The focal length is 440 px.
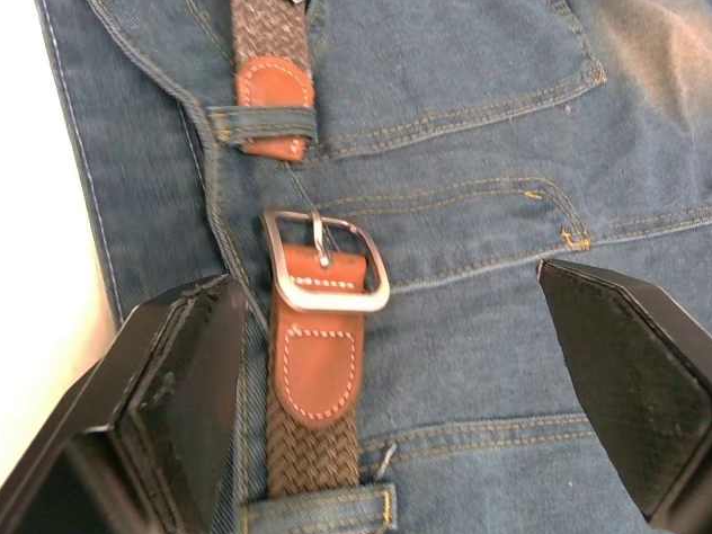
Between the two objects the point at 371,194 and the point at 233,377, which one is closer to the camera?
the point at 233,377

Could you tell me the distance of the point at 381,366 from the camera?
0.479ft

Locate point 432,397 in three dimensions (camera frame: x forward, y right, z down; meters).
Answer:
(0.150, 0.026, 0.044)

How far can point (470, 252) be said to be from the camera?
165 millimetres

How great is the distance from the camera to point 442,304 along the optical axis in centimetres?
15.8

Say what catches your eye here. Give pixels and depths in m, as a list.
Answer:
- silvery buckle [326, 265]: 0.131 m

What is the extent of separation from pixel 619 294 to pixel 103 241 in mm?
124

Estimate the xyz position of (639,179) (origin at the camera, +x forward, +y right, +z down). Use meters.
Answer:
(0.210, 0.137, -0.042)

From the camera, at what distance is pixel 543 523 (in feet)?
0.507

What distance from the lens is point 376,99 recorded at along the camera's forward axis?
6.67 inches

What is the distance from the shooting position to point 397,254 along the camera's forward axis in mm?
156

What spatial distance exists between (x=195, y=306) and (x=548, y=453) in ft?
0.472

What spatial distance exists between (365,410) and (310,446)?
2.5cm

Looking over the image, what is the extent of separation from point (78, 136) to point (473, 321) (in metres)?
0.141

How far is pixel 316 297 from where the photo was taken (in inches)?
4.88

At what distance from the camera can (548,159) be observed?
196 millimetres

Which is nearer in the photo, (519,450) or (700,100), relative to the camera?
(519,450)

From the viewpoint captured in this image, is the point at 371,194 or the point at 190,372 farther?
the point at 371,194
